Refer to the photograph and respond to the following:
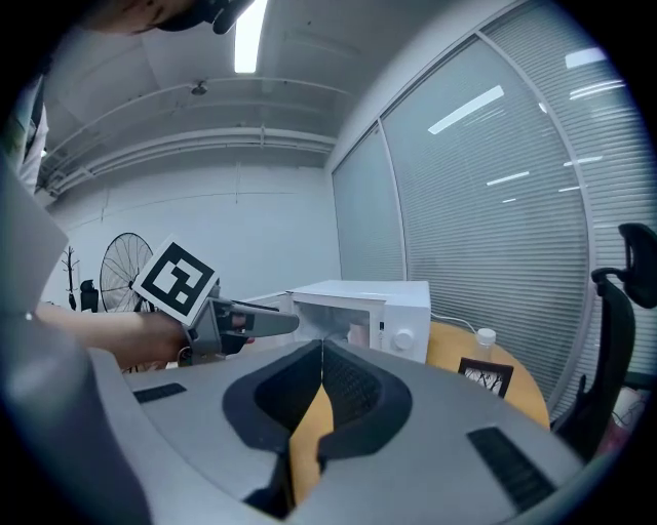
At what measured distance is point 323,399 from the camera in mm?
324

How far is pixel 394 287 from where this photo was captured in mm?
467

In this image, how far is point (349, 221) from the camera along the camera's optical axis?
5.911 ft

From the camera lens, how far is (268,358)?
0.078 metres

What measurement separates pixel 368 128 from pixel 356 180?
0.565 m

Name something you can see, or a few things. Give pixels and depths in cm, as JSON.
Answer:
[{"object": "small cup", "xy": [357, 333], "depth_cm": 44.6}]

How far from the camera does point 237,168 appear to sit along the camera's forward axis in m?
1.866

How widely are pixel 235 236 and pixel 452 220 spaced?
7.239 feet

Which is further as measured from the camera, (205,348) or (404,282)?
(404,282)

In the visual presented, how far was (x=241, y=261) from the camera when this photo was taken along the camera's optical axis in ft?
6.026

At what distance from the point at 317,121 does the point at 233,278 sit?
109.85 inches

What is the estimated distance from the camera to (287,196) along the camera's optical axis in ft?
6.877

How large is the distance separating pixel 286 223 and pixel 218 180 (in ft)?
3.882

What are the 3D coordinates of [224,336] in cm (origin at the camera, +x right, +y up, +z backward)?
(-11.4, -8.3, -14.4)

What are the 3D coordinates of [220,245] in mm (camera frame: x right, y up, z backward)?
(-1371, 213, -1754)

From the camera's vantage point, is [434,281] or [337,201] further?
[337,201]

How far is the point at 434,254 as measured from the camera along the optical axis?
2.905ft
